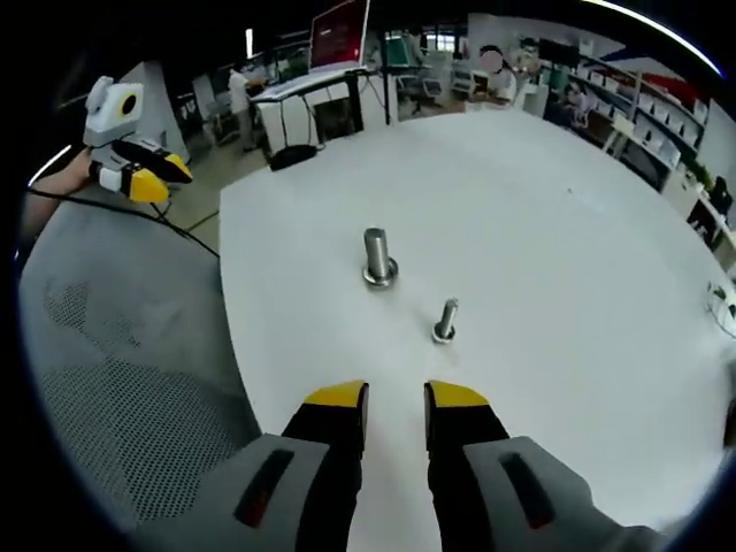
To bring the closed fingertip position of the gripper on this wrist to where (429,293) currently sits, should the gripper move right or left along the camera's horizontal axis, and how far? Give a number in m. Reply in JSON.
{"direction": "right", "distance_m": 0.034}

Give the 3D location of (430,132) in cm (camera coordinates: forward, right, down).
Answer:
(53.6, 11.7, -36.7)

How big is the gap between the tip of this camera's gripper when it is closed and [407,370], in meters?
0.08

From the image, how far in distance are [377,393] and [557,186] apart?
48.0 cm

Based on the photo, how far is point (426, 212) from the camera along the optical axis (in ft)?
1.07

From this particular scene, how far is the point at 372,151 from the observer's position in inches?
18.73

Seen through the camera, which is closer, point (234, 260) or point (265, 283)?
point (265, 283)

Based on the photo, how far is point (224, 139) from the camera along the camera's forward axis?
11.220 ft

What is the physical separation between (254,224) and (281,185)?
119 mm

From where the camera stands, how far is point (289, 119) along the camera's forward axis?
1777 mm

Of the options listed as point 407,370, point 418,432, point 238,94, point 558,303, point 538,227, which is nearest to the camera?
point 418,432

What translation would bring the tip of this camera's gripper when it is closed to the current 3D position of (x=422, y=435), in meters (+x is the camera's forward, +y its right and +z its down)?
(0.035, 0.019, 0.071)

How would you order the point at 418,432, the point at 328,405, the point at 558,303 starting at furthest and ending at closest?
the point at 558,303 > the point at 418,432 > the point at 328,405

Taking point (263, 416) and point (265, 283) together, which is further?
point (265, 283)

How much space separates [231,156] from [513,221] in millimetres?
4285

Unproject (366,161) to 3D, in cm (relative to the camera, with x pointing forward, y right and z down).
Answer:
(44.3, -3.7, -22.8)

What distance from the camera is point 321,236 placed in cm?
31.4

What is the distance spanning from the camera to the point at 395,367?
0.20m

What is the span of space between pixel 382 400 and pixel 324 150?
54.0 cm

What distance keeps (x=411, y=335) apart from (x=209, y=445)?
23.1cm

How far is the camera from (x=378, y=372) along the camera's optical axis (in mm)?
200

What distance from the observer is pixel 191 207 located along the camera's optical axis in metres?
2.15

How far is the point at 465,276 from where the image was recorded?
255mm

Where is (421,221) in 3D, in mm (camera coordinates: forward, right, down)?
(315, 49, -73)

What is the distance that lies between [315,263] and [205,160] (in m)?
5.14

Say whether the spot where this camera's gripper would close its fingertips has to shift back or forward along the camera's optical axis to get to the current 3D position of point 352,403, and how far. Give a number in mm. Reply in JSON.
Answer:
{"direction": "back", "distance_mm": 45}

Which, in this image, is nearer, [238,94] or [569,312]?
[569,312]
